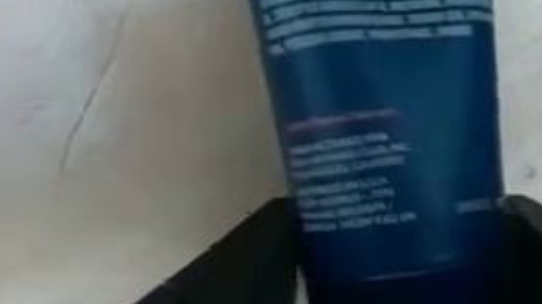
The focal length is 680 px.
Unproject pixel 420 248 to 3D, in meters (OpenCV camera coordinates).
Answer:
(0.019, 0.013, 0.087)

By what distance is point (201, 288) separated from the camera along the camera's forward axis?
2.97 inches

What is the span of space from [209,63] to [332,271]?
3.9cm

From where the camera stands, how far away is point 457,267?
87 millimetres

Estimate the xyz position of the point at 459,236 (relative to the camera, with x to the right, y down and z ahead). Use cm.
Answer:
(2.5, 1.1, 8.7)

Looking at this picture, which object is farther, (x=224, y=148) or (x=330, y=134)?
(x=224, y=148)

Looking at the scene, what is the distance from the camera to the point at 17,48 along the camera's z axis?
0.340 feet

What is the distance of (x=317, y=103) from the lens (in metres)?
0.087

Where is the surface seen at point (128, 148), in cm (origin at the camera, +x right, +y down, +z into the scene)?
(-2.1, -0.1, 10.7)

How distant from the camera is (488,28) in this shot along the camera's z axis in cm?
8.8

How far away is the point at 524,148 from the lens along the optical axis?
114 millimetres

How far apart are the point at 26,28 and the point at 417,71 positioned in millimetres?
58

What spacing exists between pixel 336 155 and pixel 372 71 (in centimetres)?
1.2

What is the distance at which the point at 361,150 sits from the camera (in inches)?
3.42

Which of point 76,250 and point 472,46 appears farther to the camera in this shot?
point 76,250

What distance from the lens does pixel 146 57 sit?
10.6 centimetres

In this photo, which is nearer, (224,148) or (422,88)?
(422,88)

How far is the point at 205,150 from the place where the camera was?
0.108m
